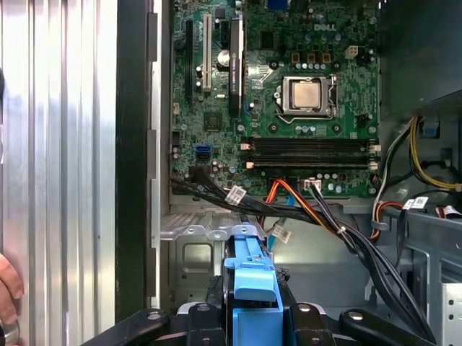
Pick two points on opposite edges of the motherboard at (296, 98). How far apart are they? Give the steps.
Actual size: about 24.4 cm
Opposite edges: (172, 98), (377, 98)
Apparent size = 377 - 172 = 205 px
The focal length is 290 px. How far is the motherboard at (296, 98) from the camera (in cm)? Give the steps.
Depth = focal length * actual size / apparent size = 290 * 24.4 / 205 = 34.5 cm
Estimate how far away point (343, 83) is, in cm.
34.0
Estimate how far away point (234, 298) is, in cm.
12.1
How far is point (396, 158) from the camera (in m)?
0.348
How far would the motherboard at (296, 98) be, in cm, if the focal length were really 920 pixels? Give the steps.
Depth = focal length * actual size / apparent size = 920 * 24.4 / 205 = 109.5 cm
